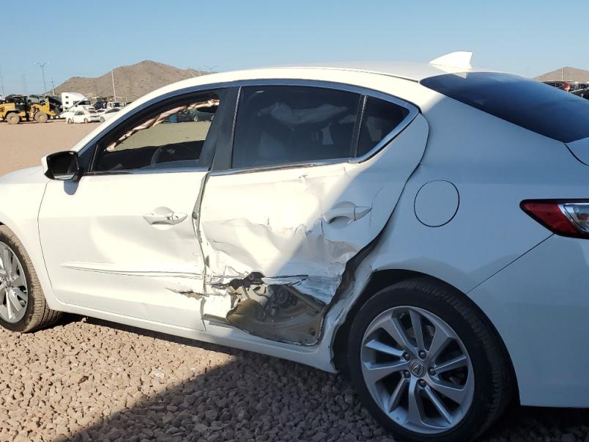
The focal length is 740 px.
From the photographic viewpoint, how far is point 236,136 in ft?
12.5

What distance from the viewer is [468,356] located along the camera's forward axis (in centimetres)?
290

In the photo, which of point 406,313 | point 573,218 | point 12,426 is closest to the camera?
point 573,218

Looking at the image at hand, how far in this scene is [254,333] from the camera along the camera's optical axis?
3682 millimetres

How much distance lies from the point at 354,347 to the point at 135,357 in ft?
6.26

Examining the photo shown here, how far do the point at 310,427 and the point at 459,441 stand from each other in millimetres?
814

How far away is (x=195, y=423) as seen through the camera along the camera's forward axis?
3.71m

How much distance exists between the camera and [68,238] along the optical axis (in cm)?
452

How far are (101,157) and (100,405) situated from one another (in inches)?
57.2

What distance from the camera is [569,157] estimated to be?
277 cm

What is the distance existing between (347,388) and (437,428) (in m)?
0.87

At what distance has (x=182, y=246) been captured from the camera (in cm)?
390

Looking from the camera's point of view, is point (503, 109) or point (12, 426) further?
point (12, 426)

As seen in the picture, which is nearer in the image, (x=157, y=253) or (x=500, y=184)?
(x=500, y=184)

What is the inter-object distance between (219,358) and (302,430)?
111 cm

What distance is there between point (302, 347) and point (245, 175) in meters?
0.89

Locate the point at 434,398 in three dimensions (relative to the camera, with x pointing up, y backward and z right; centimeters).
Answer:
(-76, -308, 59)

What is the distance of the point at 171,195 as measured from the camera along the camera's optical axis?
3.94 m

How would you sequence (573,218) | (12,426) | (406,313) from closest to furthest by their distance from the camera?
1. (573,218)
2. (406,313)
3. (12,426)

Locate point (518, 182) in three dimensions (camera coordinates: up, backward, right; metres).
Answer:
(0.15, -2.78, 0.86)

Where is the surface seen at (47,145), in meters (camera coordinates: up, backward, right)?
(2.78, -28.47, -9.14)

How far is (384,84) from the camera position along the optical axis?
3.37m
